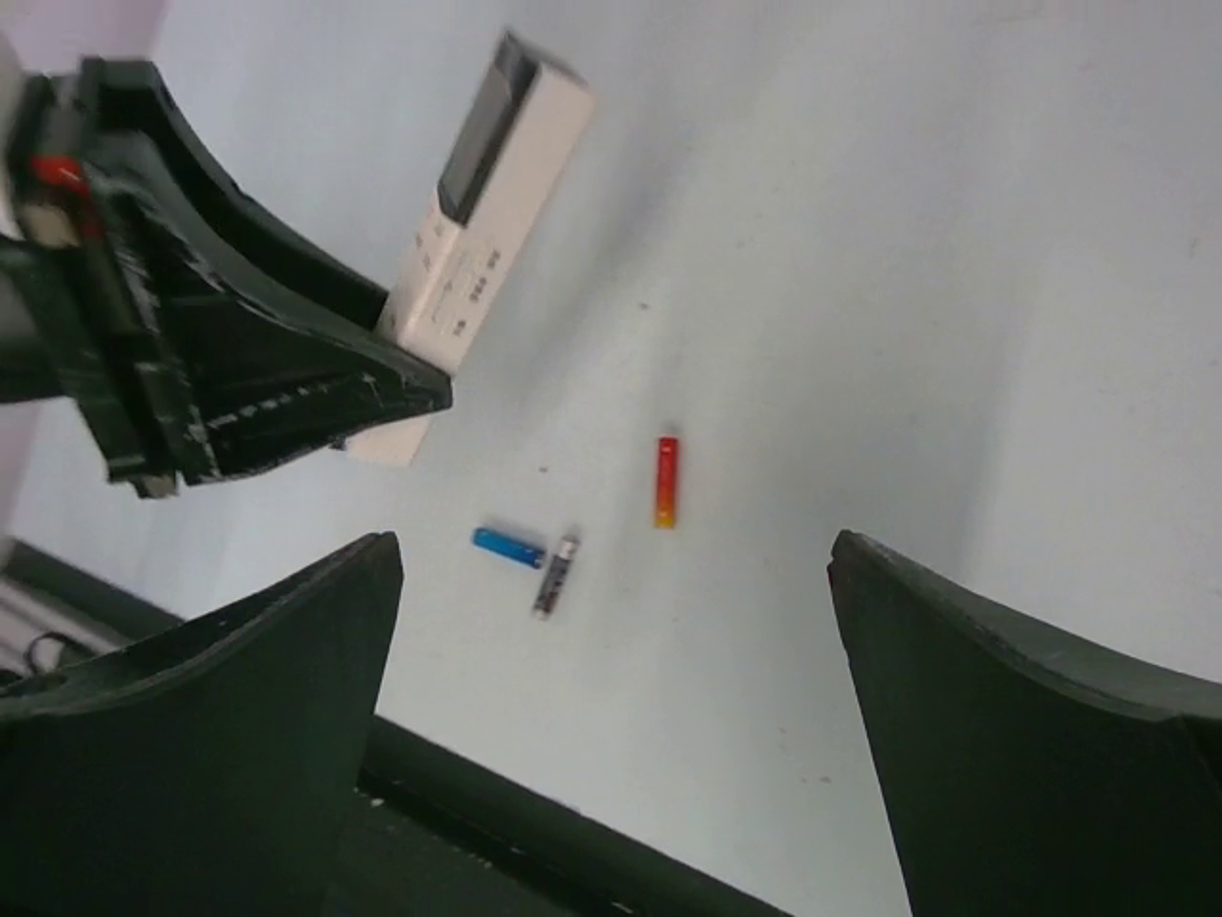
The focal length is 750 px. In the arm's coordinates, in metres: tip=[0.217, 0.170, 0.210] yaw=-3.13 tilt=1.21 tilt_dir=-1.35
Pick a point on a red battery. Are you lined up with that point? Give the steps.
Red battery: at (669, 447)
Spot straight below the gripper: (843, 607)
Offset right in the image ≈ -0.073 m
Offset up in the image ≈ 0.077 m
Image right, in the arm's axes = (cos(yaw), sin(yaw)) = (cos(-3.13), sin(-3.13)) = (-1.000, -0.012)
Image up, in the arm's axes = (-sin(yaw), cos(yaw)) = (0.012, -1.000)
Move = offset right · image right + offset up · image up = -0.073 · (-1.000, -0.012) + 0.077 · (0.012, -1.000) = (0.074, -0.076) m
Target = tip + move = (0.217, 0.170) + (0.074, -0.076) = (0.291, 0.094) m
Distance to move = √(0.074² + (-0.076)²) = 0.106 m
Lined up (within 0.02 m)? 0.106 ≥ 0.02, so no
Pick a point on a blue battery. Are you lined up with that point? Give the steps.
Blue battery: at (499, 543)
Spot straight below the gripper: (843, 607)
Offset right in the image ≈ -0.174 m
Offset up in the image ≈ 0.039 m
Image right, in the arm's axes = (cos(yaw), sin(yaw)) = (cos(-3.13), sin(-3.13)) = (-1.000, -0.012)
Image up, in the arm's axes = (-sin(yaw), cos(yaw)) = (0.012, -1.000)
Move = offset right · image right + offset up · image up = -0.174 · (-1.000, -0.012) + 0.039 · (0.012, -1.000) = (0.174, -0.037) m
Target = tip + move = (0.217, 0.170) + (0.174, -0.037) = (0.391, 0.133) m
Distance to move = √(0.174² + (-0.037)²) = 0.178 m
Lined up (within 0.02 m)? 0.178 ≥ 0.02, so no
